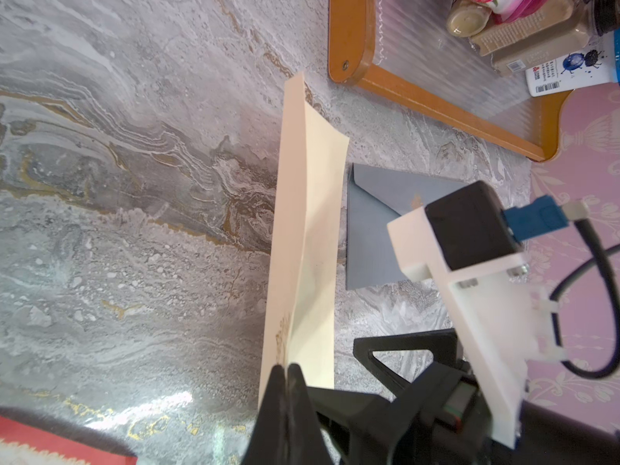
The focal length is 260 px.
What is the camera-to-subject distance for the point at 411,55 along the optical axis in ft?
0.955

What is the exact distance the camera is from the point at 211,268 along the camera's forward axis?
0.169 meters

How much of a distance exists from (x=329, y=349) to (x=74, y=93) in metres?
0.228

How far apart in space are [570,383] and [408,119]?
603 mm

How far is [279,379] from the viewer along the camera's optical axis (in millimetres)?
84

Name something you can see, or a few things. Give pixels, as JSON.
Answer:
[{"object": "cream letter paper", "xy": [303, 225]}]

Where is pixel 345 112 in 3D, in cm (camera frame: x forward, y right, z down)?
(23.8, 3.1, -10.2)

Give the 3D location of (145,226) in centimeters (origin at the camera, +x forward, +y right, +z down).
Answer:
(14.4, -9.7, -0.3)

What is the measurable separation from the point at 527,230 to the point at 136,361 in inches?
8.03

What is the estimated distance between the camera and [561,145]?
55.4 centimetres

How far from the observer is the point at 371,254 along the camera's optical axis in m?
0.266

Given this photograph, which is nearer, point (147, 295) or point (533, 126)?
point (147, 295)

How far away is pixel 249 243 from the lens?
18.5cm

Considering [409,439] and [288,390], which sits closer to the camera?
[288,390]

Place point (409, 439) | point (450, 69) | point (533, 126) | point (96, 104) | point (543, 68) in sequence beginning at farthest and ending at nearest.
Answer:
1. point (533, 126)
2. point (543, 68)
3. point (450, 69)
4. point (96, 104)
5. point (409, 439)

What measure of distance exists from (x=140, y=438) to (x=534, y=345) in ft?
0.679

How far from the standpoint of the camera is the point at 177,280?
0.513ft

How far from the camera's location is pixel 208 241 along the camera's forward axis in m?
0.167
